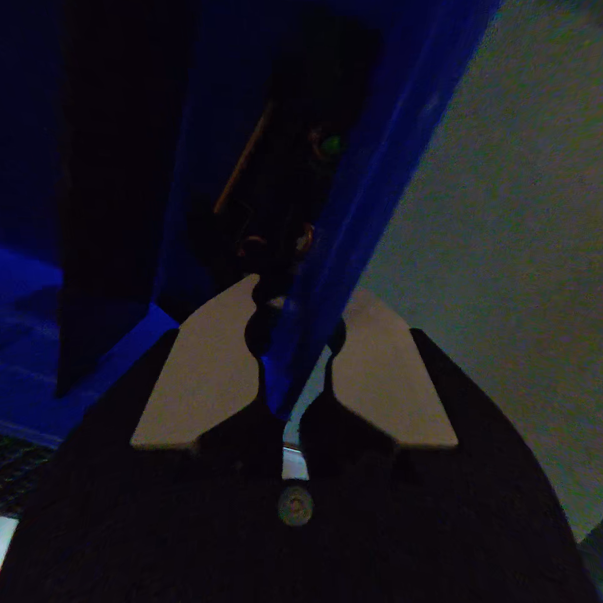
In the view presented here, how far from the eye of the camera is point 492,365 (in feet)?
0.699

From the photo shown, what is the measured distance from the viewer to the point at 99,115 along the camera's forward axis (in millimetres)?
101

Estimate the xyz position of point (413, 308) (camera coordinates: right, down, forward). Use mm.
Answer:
(75, 4, 201)

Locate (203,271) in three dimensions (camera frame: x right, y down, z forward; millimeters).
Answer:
(-63, -19, 189)

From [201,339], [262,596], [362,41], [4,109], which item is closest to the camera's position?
[262,596]

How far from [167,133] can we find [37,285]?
13.0 centimetres

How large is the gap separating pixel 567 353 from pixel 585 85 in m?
0.159

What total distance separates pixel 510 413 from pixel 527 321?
0.077m

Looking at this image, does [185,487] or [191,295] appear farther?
[191,295]

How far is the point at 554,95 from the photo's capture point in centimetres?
15.3

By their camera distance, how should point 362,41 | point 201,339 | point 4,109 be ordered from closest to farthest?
point 201,339
point 362,41
point 4,109

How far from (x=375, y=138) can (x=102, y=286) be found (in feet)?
0.422

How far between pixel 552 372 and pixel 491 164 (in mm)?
151

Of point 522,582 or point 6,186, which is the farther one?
point 6,186

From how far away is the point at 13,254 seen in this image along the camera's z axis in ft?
0.637

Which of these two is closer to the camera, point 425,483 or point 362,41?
point 425,483

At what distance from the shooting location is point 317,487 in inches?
2.04

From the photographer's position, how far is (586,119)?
0.513ft

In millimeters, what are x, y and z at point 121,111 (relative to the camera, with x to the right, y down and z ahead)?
(-67, -71, 110)

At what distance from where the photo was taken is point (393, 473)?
2.63 inches

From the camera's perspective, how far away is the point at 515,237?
18.0 cm

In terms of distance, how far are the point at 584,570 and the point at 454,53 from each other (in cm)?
9.4

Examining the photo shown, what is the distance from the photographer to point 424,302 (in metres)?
0.199
